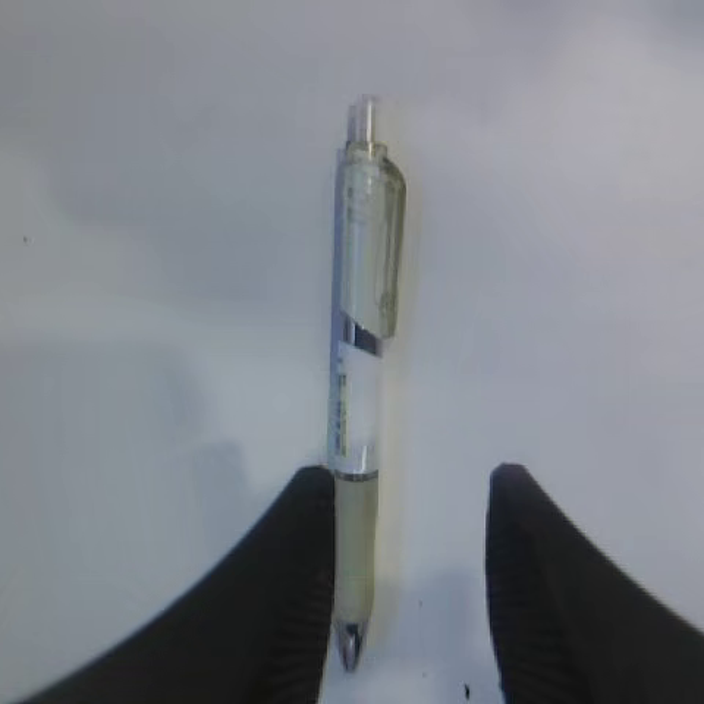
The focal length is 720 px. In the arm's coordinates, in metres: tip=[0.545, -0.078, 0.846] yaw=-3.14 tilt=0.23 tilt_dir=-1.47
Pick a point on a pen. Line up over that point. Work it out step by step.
Pen: at (358, 383)
Going straight down, the gripper lands at: (416, 411)
Gap right in the picture ≈ -0.014 m
Gap up in the picture ≈ 0.009 m
Picture right, in the arm's axes = (cos(yaw), sin(yaw)) = (cos(-3.14), sin(-3.14)) = (-1.000, -0.002)
Picture up, in the arm's axes = (-sin(yaw), cos(yaw)) = (0.002, -1.000)
Move = gap right × picture right + gap up × picture up = -0.014 × (-1.000, -0.002) + 0.009 × (0.002, -1.000) = (0.014, -0.009) m
New position = tip + move = (0.545, -0.078) + (0.014, -0.009) = (0.559, -0.087) m
Length of the move = √(0.014² + (-0.009)²) = 0.017 m
Lined up already (within 0.02 m)? 0.017 < 0.02, so yes
